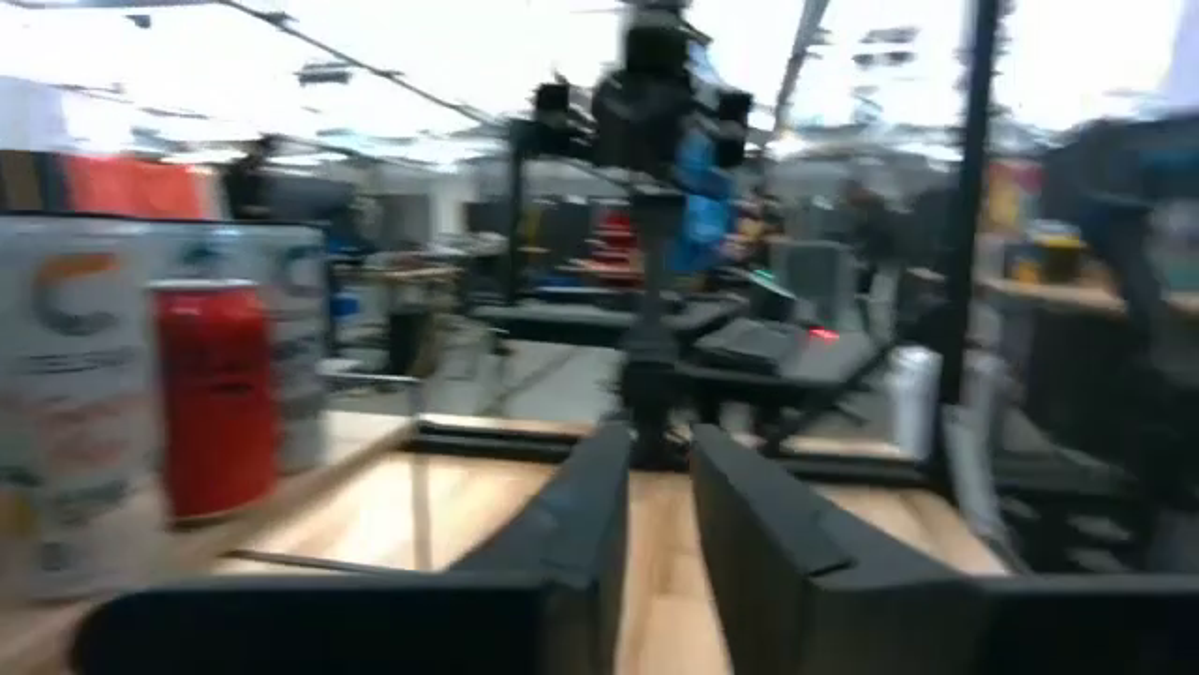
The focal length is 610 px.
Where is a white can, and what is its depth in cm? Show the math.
Location: (81, 422)
Opposite edges: (75, 219), (84, 595)
Apparent size = √((84 − 75)² + (595 − 219)²) = 376 px
Real size ≈ 15.3 cm
Distance from the camera = focal length × real size / apparent size = 610 × 15.3 / 376 = 24.8 cm
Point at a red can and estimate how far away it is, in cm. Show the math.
Location: (210, 312)
Opposite edges: (211, 280), (225, 514)
Apparent size = √((225 − 211)² + (514 − 280)²) = 234 px
Real size ≈ 12.2 cm
Distance from the camera = focal length × real size / apparent size = 610 × 12.2 / 234 = 31.8 cm
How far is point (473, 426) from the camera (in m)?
0.905
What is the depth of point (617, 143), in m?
0.457
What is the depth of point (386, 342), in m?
4.261
